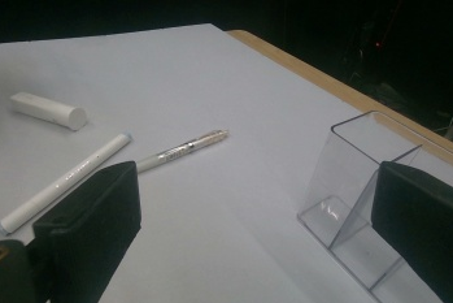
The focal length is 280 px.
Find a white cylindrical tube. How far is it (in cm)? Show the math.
Pixel: (51, 111)
Endpoints: (11, 100), (86, 121)
Size in the image = sqrt((86 - 11)^2 + (121 - 100)^2) = 78 px
Actual size: about 9.1 cm
Distance = focal length * actual size / size in the image = 280 * 9.1 / 78 = 32.7 cm
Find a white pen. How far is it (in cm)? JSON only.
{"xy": [20, 216], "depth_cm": 22.4}
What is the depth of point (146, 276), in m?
0.208
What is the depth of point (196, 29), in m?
0.646
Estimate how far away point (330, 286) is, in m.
0.218
